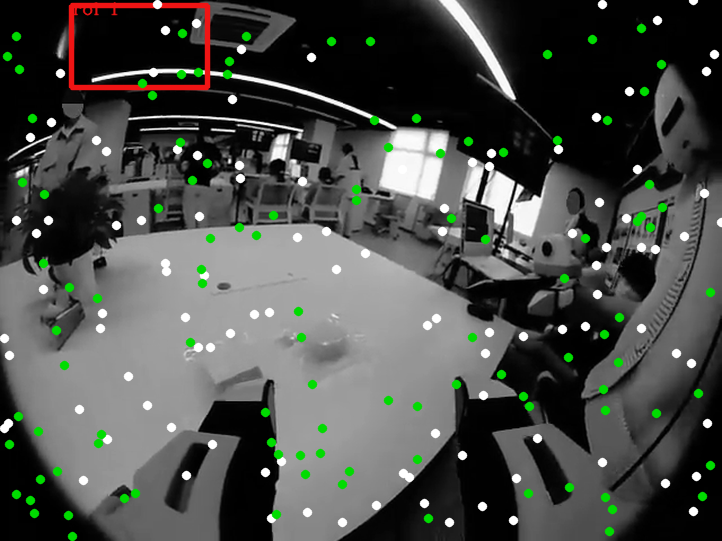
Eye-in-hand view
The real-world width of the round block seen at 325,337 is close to 85 mm.
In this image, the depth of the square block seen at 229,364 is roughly 301 mm.
